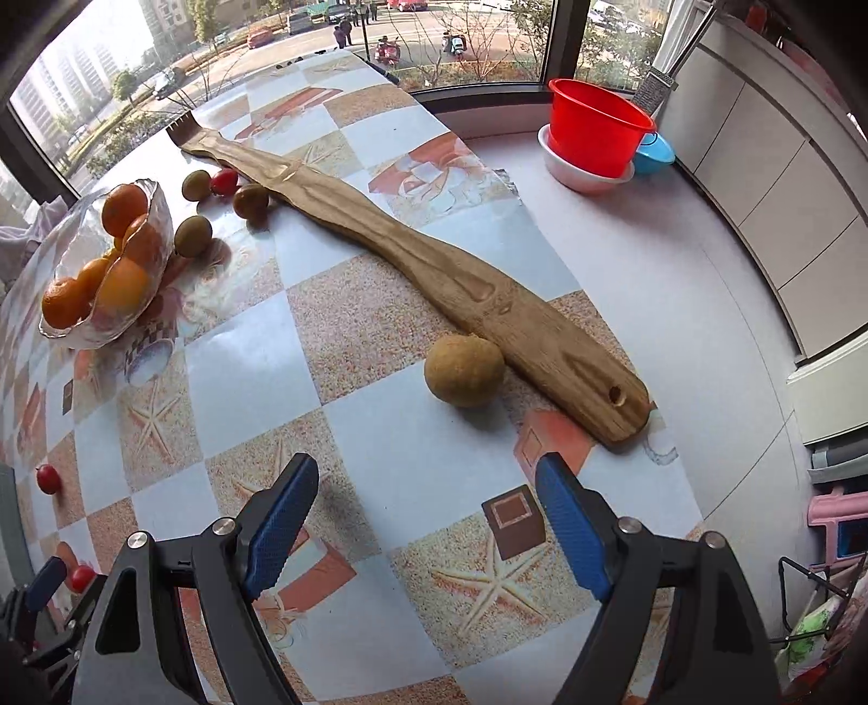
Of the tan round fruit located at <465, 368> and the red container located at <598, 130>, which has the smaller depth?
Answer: tan round fruit
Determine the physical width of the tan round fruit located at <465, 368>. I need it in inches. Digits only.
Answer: 1.1
